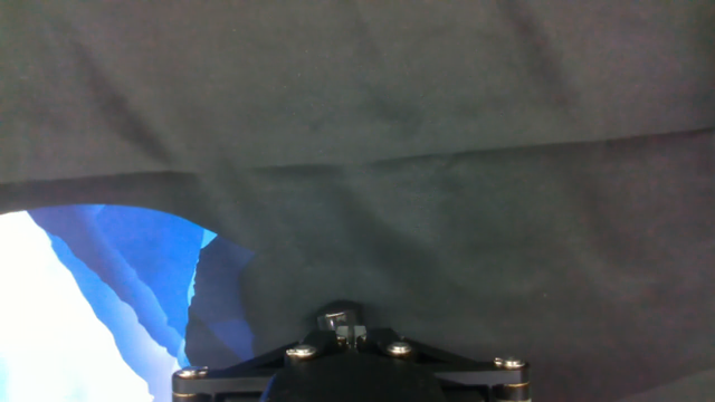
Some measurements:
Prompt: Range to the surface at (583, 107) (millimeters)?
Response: 269 millimeters

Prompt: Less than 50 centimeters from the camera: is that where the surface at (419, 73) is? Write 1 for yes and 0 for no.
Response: 1

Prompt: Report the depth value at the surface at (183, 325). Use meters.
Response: 0.290 meters

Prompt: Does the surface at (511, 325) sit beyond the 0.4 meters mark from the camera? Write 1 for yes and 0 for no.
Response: 0

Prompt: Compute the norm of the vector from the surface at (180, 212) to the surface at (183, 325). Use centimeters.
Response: 6.8 centimeters

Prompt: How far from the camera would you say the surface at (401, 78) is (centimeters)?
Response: 26.0 centimeters

